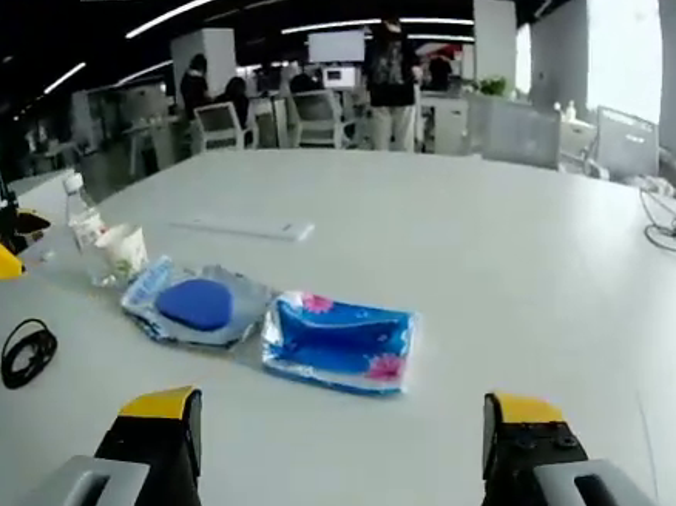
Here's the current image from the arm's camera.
Which is physically smaller: the blue floral tissue pack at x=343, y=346, or the paper cup? Answer: The paper cup.
Taking the bottle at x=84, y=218 as reference, does the blue floral tissue pack lie to the right or left of it in the picture? Answer: Right.
What horizontal direction, left or right, takes the blue floral tissue pack to the paper cup in this picture? Answer: Left.
